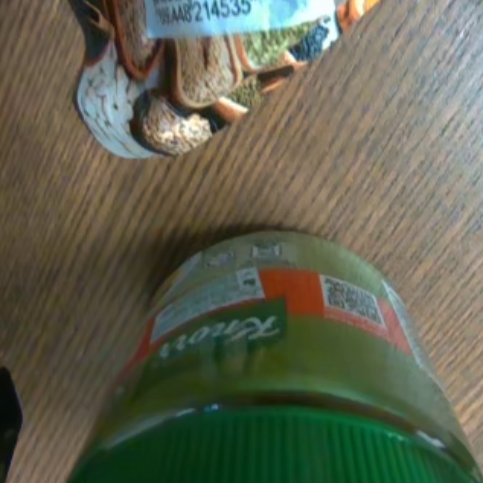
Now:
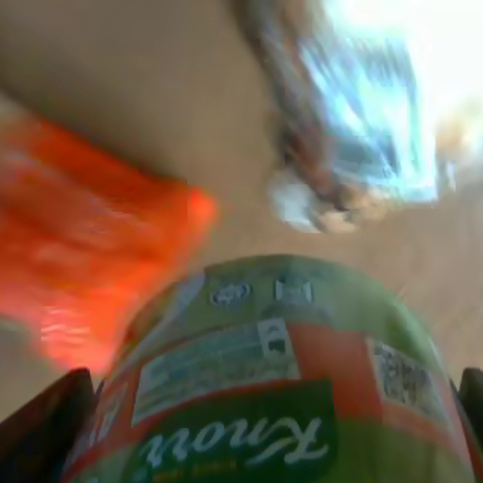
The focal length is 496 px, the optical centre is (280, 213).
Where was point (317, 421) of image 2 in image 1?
on the gripper
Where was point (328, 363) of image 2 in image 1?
on the gripper
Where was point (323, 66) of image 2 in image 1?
out of view
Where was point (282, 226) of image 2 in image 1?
[119, 167]
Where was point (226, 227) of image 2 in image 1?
[26, 174]
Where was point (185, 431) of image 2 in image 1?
on the gripper
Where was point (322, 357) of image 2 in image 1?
on the gripper
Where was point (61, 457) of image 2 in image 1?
on the gripper
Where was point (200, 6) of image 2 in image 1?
out of view
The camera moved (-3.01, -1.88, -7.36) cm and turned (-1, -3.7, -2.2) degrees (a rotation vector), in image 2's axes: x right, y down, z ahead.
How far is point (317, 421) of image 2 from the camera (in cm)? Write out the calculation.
In image 1: it moves with the camera, so can't triangulate
Estimated depth ≈ 5.4 cm
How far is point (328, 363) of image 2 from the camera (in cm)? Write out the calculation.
In image 1: it moves with the camera, so can't triangulate
Estimated depth ≈ 6.3 cm
